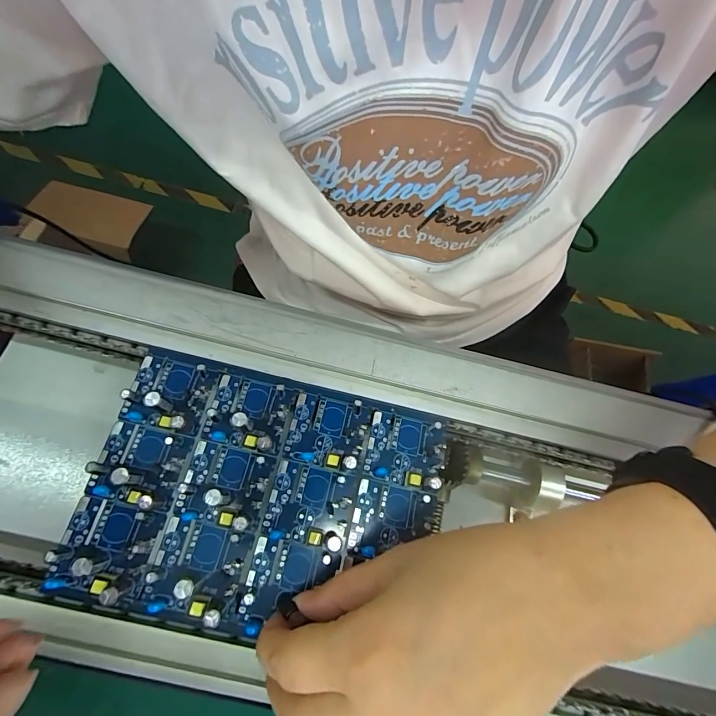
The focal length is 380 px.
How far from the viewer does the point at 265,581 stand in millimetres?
204

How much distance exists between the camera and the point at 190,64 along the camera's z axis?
20.7 cm

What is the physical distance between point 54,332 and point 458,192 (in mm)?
260

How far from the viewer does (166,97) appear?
0.219 meters

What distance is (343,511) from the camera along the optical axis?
222 millimetres

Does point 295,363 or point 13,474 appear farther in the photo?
point 13,474

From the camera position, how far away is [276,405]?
0.778ft

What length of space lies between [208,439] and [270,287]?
7.95 inches

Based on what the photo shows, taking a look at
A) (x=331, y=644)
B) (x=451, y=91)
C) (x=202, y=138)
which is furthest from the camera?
(x=202, y=138)

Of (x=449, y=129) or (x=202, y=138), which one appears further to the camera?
(x=202, y=138)

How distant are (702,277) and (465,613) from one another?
43.4 centimetres

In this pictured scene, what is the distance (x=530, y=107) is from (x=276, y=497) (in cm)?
23.0

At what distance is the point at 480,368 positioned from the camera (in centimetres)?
25.3

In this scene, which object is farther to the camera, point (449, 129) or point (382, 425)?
point (382, 425)

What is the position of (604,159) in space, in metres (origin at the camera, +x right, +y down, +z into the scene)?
(0.127, -0.102, 0.198)

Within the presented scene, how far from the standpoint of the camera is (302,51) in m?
0.173

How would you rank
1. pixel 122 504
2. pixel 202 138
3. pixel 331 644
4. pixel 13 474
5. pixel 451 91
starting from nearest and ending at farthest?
pixel 331 644
pixel 451 91
pixel 122 504
pixel 202 138
pixel 13 474

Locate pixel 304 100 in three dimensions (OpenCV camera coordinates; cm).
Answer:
(-2.6, -12.6, 18.8)

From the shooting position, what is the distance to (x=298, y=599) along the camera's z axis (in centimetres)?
18.6

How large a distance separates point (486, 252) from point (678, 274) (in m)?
0.297

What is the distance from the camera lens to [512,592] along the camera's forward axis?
0.442ft

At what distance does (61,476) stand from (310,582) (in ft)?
0.751

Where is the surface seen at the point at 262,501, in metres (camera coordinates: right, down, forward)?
(-0.054, 0.081, 0.216)
